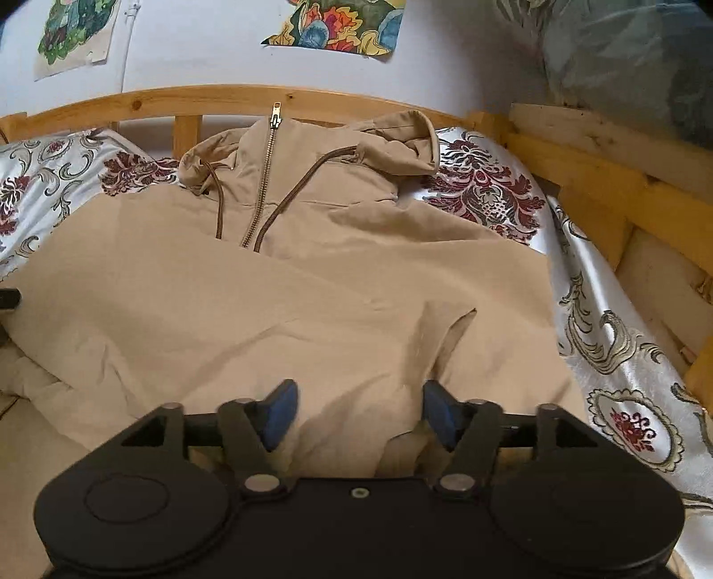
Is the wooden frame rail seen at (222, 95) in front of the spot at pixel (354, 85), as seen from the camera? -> Yes.
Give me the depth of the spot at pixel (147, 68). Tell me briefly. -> Its depth is about 421mm.
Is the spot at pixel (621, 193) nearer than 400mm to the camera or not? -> Yes.
